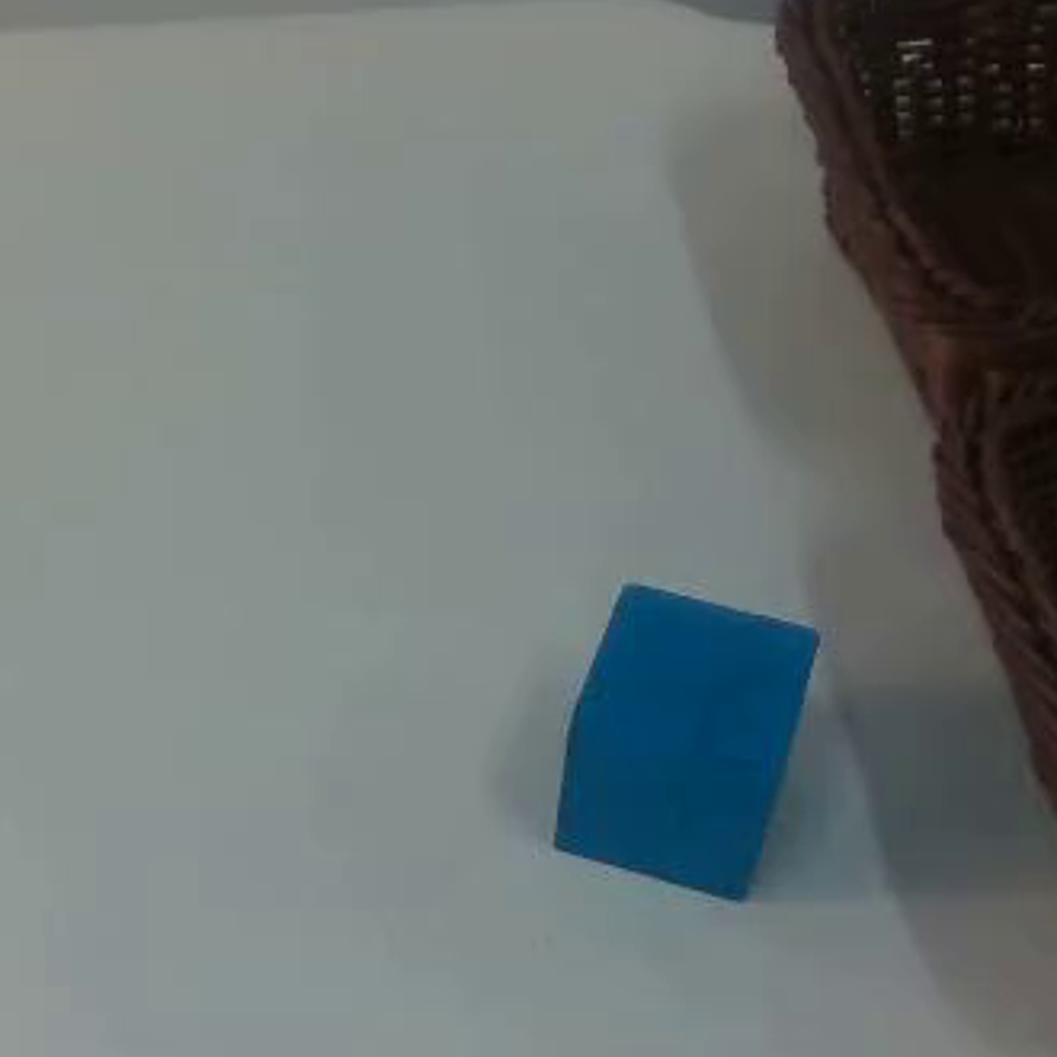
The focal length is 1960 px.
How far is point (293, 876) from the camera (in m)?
0.49
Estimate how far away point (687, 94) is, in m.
0.71
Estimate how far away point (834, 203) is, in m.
0.58
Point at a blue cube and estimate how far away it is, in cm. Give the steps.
Position in the image: (696, 687)
Endpoints: (641, 873), (717, 605)
Apparent span = sqrt((717 - 641)**2 + (873 - 605)**2) = 279 px
Real span ~ 6.8 cm
Depth = focal length * real span / apparent span = 1960 * 6.8 / 279 = 47.8 cm
